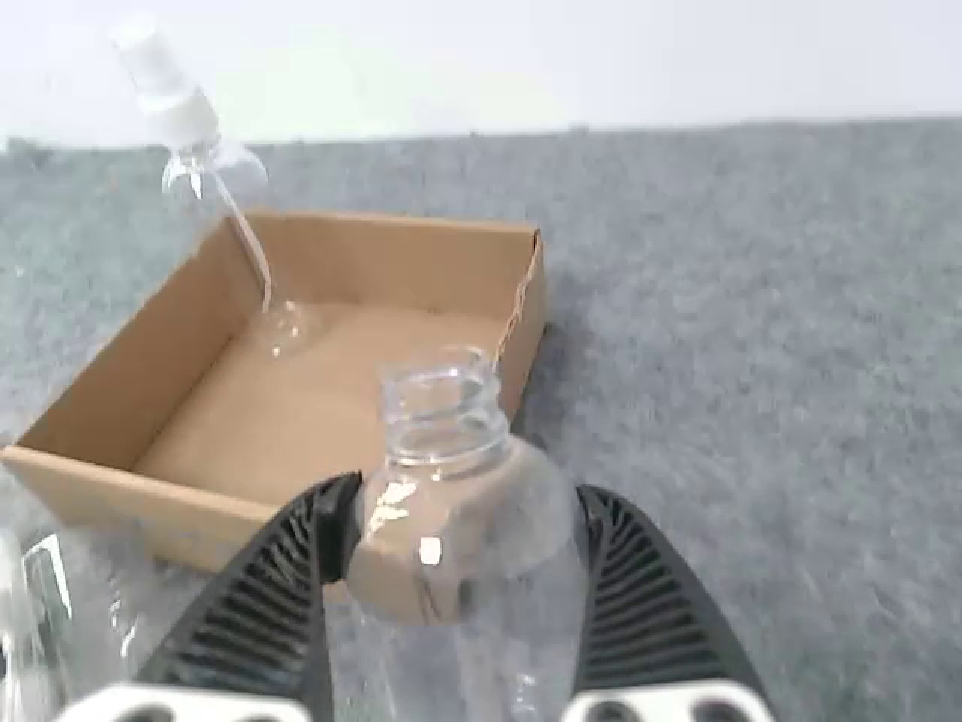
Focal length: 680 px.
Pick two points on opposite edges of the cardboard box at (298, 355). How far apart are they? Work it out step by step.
Real size ≈ 20.8 cm
Opposite edges: (37, 492), (535, 232)
Apparent size = √((535 − 37)² + (492 − 232)²) = 562 px
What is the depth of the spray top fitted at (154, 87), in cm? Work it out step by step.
Real size ≈ 1.8 cm
Opposite edges: (138, 96), (183, 72)
Apparent size = √((183 − 138)² + (96 − 72)²) = 51 px
Depth = focal length × real size ÷ apparent size = 680 × 1.8 ÷ 51 = 24.0 cm
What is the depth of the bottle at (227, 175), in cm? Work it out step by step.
Real size ≈ 3.9 cm
Opposite edges: (174, 207), (257, 158)
Apparent size = √((257 − 174)² + (207 − 158)²) = 96 px
Depth = focal length × real size ÷ apparent size = 680 × 3.9 ÷ 96 = 27.6 cm
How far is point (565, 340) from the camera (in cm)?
31.0
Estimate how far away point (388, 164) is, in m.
0.435
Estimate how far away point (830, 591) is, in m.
0.220
